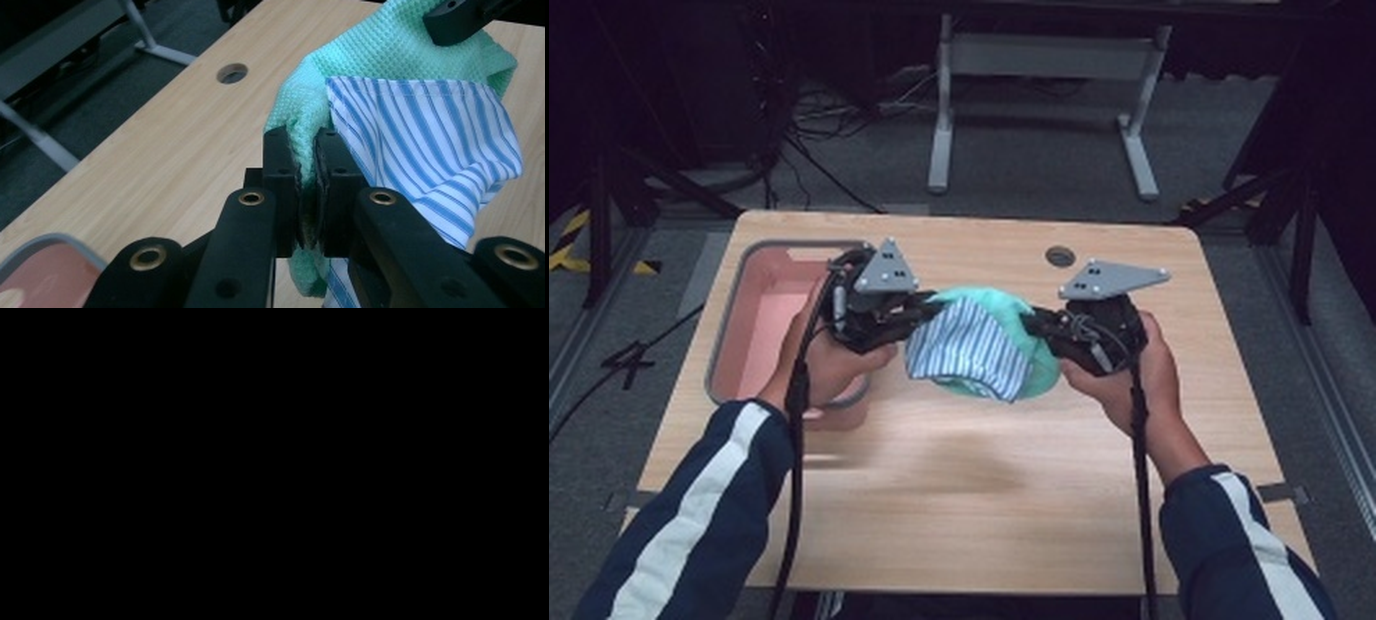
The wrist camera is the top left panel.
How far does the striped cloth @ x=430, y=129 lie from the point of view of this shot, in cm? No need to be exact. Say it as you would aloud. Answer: thirteen centimetres
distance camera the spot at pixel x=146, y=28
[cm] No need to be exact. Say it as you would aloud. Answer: one hundred seventy-three centimetres
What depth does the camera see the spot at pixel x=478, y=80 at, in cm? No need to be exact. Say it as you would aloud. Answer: sixteen centimetres
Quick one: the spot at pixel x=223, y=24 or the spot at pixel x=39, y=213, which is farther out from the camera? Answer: the spot at pixel x=223, y=24
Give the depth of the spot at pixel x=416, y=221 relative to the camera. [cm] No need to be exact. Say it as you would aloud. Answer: seven centimetres
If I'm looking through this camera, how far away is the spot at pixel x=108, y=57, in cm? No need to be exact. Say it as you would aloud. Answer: one hundred eighty-eight centimetres
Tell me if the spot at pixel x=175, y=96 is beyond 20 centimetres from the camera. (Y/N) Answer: Y
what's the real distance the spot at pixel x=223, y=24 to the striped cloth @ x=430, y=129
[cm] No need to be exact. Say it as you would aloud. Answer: one hundred ninety-three centimetres
